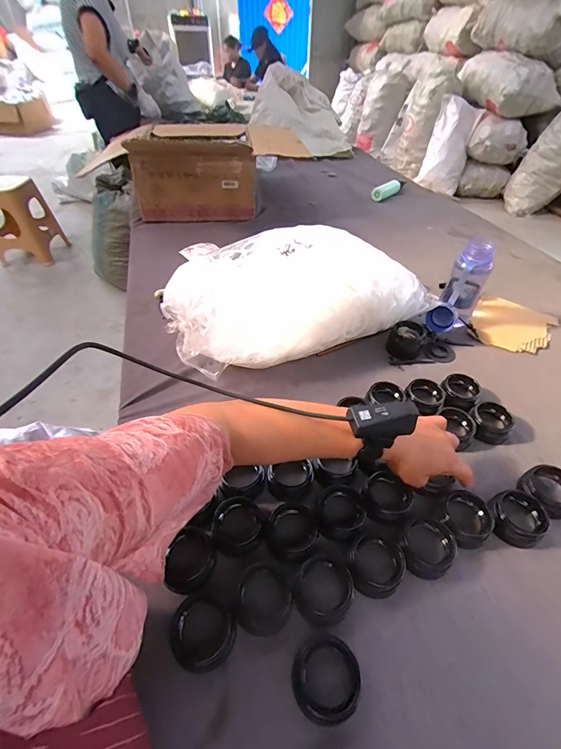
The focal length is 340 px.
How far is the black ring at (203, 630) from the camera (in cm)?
35.9
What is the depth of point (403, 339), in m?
0.666
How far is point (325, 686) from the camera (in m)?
0.323
